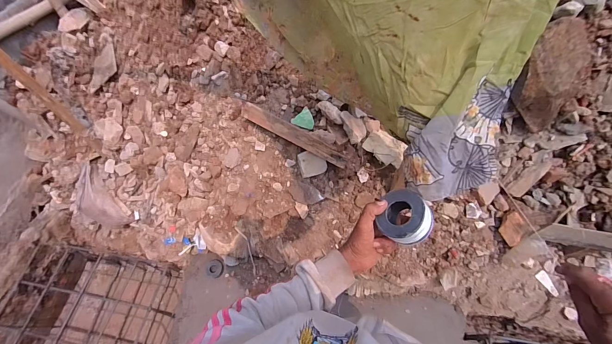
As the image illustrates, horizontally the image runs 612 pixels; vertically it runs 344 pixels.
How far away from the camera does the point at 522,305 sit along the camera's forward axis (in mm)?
1397

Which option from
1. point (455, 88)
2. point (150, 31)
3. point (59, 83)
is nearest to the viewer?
point (455, 88)

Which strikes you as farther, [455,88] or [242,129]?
[242,129]

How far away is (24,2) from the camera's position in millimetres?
1606

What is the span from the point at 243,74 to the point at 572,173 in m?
1.61

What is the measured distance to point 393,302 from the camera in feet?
4.72

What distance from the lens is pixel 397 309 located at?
4.706 feet

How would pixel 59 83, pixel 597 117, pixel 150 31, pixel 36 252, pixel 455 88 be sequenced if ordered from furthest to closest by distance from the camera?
pixel 36 252 → pixel 59 83 → pixel 150 31 → pixel 597 117 → pixel 455 88

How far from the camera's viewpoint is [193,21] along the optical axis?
1361mm

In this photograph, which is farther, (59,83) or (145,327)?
(145,327)

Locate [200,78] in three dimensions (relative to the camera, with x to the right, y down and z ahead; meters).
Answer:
(-0.514, -0.455, 1.397)

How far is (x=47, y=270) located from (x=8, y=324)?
33.4 cm

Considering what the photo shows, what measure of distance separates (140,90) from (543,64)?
1.81m

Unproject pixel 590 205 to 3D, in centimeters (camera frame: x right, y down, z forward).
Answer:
(136.1, 16.1, 136.9)

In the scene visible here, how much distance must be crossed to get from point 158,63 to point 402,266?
61.41 inches

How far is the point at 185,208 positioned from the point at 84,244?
108.6cm

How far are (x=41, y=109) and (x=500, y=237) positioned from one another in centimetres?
256.4

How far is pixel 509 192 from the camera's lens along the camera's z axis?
1353mm

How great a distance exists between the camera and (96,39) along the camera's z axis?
1.59 m

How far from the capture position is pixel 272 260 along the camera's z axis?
55.07 inches

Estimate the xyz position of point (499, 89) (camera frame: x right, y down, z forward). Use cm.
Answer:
(28.4, -12.1, 41.9)

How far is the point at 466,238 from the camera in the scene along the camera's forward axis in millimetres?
1373

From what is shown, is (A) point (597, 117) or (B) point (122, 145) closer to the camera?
(A) point (597, 117)
